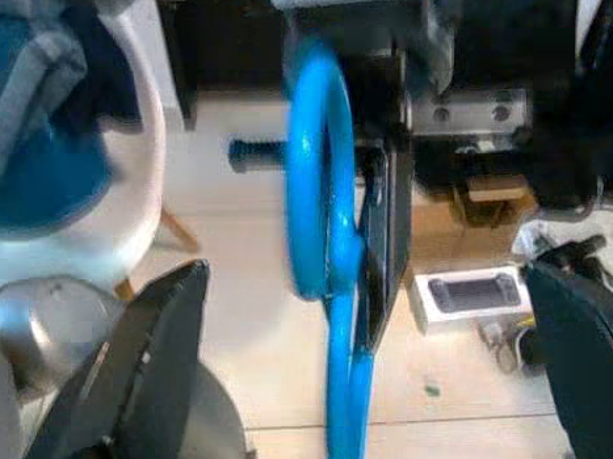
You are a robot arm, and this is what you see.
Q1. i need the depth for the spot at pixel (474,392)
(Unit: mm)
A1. Looks like 1064 millimeters.

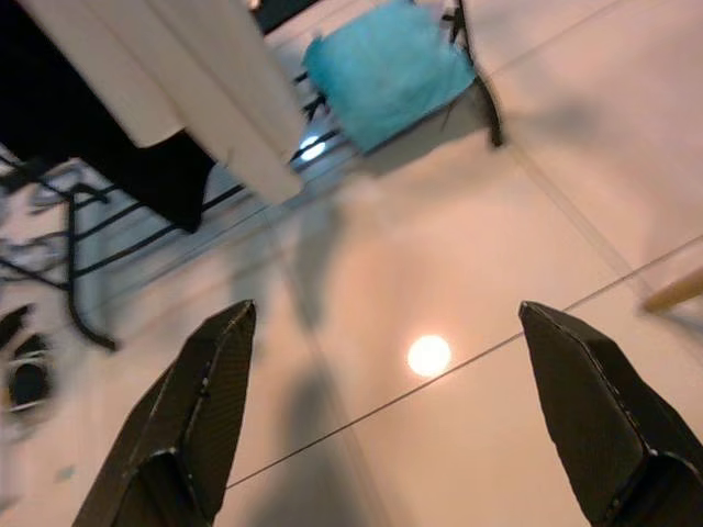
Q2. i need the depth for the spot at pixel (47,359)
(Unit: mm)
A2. Looks like 1072 millimeters.

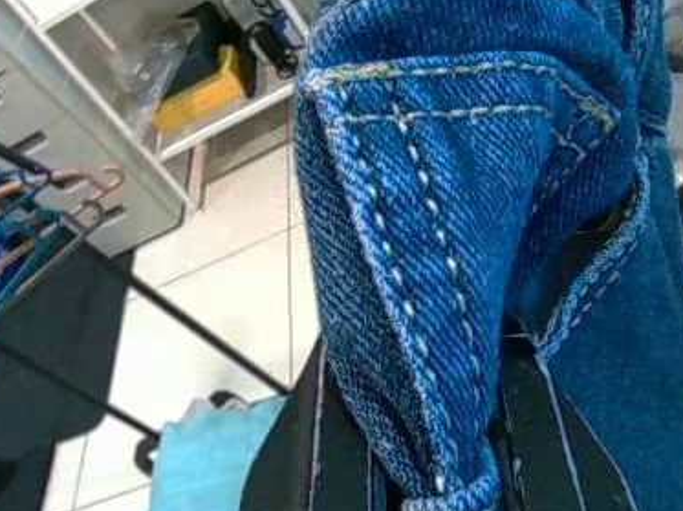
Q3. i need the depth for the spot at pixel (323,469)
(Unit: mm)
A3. Looks like 72 millimeters.

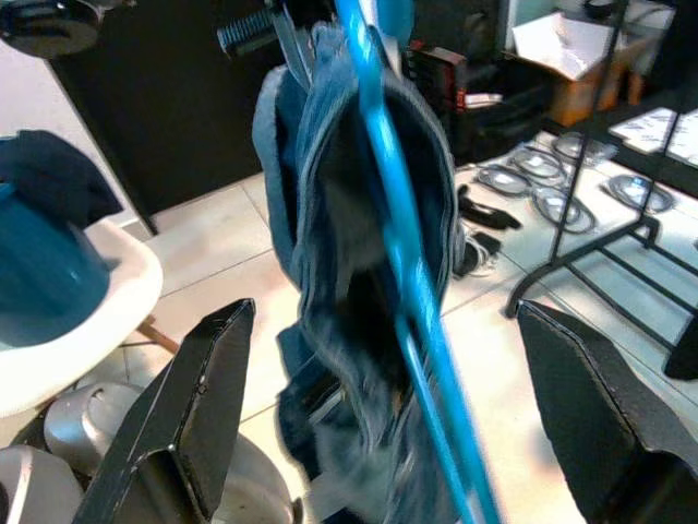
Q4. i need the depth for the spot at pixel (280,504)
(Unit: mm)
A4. Looks like 458 millimeters.

